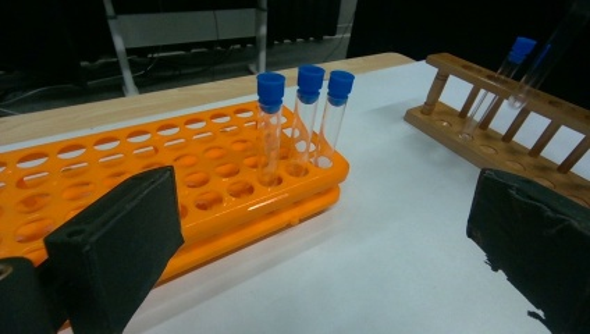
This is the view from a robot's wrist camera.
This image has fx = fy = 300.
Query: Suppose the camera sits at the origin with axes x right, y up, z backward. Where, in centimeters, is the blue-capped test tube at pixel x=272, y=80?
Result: -1.3, 4.8, -16.7
